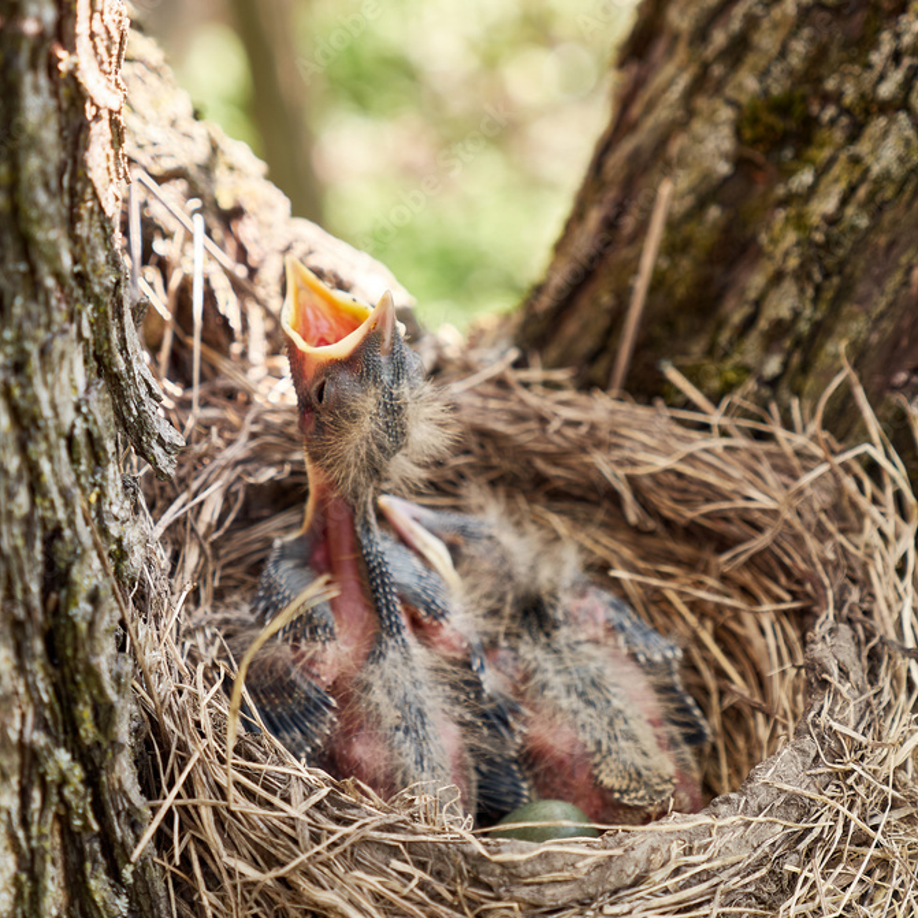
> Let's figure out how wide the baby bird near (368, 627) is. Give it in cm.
Probably around 3.7 cm.
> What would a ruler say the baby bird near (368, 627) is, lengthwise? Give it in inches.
close to 4.4 in
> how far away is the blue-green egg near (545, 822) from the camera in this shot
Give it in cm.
Estimated at 22.2 cm.
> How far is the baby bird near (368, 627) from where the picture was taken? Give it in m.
It's about 0.266 m away.
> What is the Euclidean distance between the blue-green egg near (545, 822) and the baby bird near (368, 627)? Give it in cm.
I'd say 6.5 cm.
